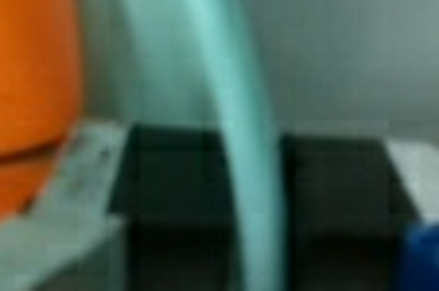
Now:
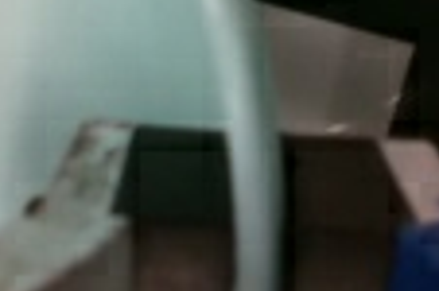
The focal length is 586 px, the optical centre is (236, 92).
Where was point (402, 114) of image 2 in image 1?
out of view
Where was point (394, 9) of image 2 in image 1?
out of view
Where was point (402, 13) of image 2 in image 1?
out of view
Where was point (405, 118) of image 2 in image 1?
out of view
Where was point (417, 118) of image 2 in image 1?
out of view
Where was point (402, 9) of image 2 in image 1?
out of view
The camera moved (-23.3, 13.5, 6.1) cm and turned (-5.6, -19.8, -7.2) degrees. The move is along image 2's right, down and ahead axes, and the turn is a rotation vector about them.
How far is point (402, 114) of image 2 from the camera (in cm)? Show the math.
In image 1: out of view, so can't triangulate
Depth by eye: about 12.9 cm
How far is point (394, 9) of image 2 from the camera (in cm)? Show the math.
In image 1: out of view, so can't triangulate
Depth by eye: about 12.4 cm
